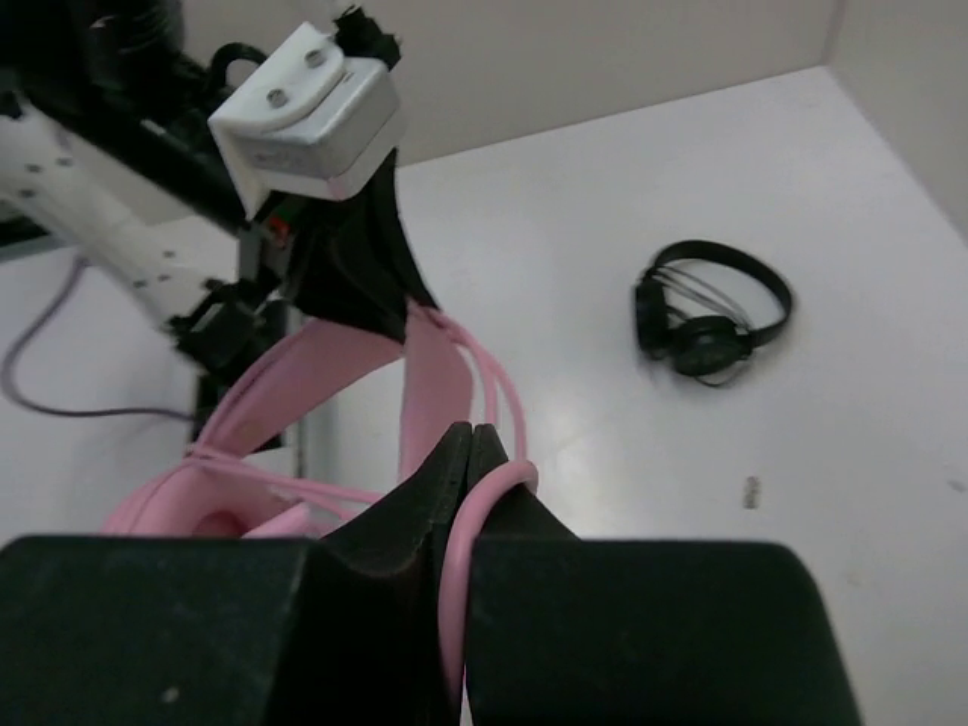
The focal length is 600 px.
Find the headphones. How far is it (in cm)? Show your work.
Pixel: (704, 347)
Edges: (644, 275), (765, 342)
Span in pixels = √((765 − 644)² + (342 − 275)²) = 138 px
Physical span ≈ 13.4 cm
Distance from the camera = focal length × physical span / span in pixels = 600 × 13.4 / 138 = 58.3 cm
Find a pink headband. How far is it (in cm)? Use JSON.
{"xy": [214, 495], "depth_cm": 30.0}
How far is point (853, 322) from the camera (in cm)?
59.5
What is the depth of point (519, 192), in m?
0.766
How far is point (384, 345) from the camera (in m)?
0.338
